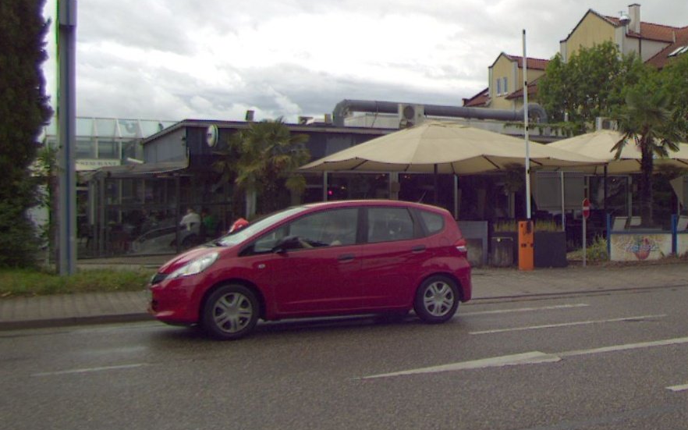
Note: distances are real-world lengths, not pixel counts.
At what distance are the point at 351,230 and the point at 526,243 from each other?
7443mm

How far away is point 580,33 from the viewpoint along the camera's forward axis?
54.0 meters

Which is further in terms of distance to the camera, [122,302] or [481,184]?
[481,184]

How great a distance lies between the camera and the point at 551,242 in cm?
1651

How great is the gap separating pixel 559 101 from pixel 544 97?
1205 mm

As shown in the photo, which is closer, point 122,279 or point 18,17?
point 122,279

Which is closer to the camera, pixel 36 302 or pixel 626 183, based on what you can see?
pixel 36 302

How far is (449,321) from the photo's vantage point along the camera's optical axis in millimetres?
9356

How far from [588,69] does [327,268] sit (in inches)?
1548

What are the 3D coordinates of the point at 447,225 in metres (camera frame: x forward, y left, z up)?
(9.58, -1.32, -0.13)

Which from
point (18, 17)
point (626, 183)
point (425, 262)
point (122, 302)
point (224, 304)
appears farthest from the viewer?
point (626, 183)

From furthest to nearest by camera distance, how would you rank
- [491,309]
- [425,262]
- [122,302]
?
[122,302], [491,309], [425,262]

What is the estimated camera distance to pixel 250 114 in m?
21.1

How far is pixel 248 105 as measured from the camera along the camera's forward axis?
82.7ft

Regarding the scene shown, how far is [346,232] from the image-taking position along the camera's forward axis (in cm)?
976

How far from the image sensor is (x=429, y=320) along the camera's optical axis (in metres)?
9.44

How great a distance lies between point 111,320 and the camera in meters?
10.3

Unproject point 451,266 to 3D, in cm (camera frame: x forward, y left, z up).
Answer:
(974, -139, -63)

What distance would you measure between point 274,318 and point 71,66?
6770 mm

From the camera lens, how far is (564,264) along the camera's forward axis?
50.6 feet

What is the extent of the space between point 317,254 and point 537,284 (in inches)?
222

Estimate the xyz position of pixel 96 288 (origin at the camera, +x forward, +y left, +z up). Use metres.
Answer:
(12.16, 3.54, -1.02)

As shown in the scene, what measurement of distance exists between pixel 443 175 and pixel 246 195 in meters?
10.6
